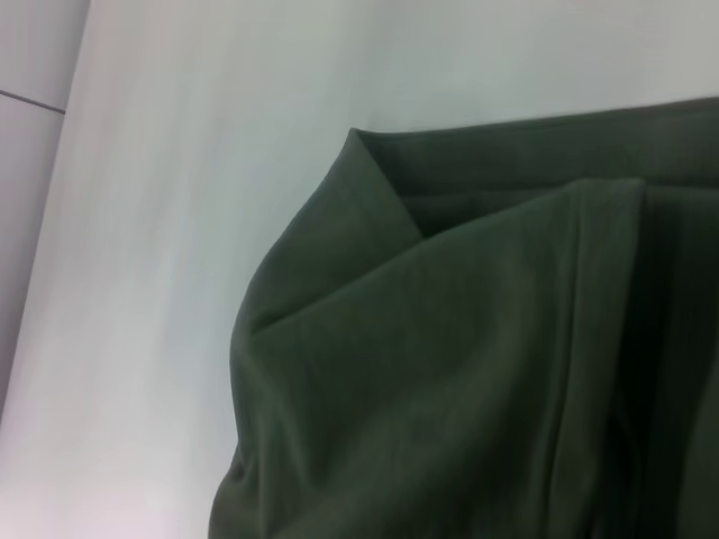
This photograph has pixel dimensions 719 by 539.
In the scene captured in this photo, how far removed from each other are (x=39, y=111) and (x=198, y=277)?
0.381m

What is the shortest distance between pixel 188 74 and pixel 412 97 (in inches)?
9.46

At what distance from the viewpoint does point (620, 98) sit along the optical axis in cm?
22.4

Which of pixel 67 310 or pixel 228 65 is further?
pixel 67 310

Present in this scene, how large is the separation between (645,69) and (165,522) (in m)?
0.343

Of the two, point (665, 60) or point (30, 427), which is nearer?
point (665, 60)

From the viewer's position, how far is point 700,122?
0.195 meters

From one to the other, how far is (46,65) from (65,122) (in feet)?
0.194

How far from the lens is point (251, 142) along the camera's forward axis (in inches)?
15.74

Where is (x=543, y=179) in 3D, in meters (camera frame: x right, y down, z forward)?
(0.060, -0.032, 0.233)

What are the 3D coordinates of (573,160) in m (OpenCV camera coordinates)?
(0.068, -0.037, 0.225)

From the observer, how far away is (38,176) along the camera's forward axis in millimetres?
693

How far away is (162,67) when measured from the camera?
0.517m

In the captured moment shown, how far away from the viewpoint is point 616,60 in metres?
0.228

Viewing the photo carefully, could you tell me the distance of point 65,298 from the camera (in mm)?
596

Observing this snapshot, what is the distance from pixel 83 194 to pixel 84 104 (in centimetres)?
9.8

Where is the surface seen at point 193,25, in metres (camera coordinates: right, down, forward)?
(-0.122, -0.176, 0.487)

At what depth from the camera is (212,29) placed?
0.463 metres

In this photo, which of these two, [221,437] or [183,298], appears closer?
[221,437]

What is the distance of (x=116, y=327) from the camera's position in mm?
503

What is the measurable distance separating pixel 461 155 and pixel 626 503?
5.37 inches

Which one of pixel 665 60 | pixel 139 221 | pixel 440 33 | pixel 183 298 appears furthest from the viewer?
pixel 139 221

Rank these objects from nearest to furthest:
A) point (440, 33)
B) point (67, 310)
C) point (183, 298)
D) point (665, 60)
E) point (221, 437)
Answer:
point (665, 60), point (440, 33), point (221, 437), point (183, 298), point (67, 310)
